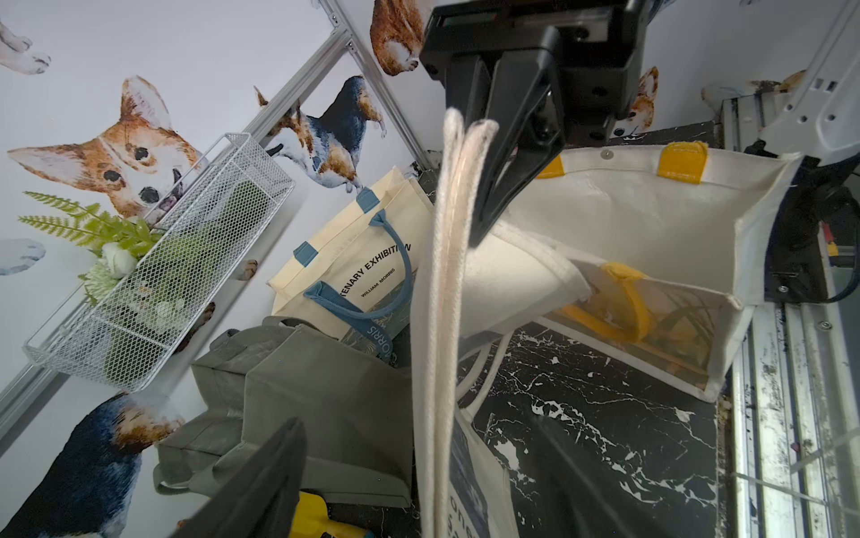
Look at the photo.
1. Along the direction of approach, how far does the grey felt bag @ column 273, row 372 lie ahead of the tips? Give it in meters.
0.213 meters
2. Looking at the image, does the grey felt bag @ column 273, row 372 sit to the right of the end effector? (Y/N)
N
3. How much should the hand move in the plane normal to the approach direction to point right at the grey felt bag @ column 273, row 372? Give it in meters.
left: 0.182 meters; down: 0.194 meters
